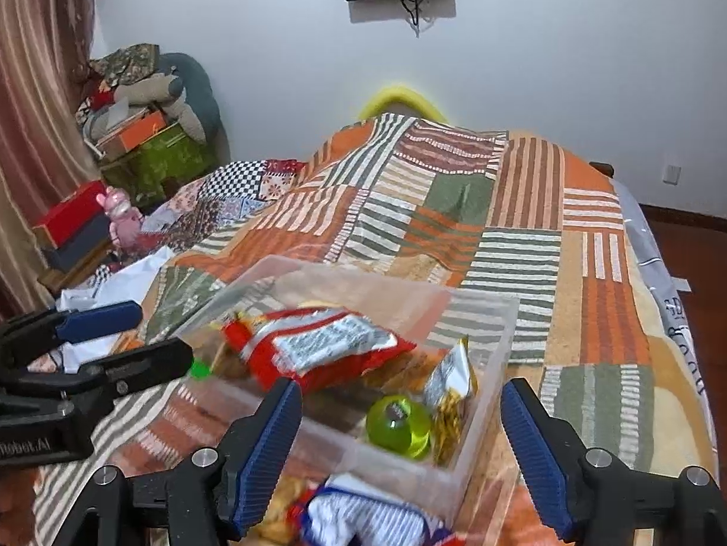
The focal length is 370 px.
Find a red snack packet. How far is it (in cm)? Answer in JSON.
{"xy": [315, 344], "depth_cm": 23.4}
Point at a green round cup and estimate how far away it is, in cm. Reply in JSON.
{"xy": [399, 427], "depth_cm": 23.1}
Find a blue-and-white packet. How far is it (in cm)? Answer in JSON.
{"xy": [375, 537], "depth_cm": 16.1}
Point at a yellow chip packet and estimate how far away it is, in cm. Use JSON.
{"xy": [450, 386], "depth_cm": 23.5}
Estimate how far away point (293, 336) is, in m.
0.236
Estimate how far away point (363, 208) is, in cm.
55.6
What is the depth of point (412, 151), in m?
0.639
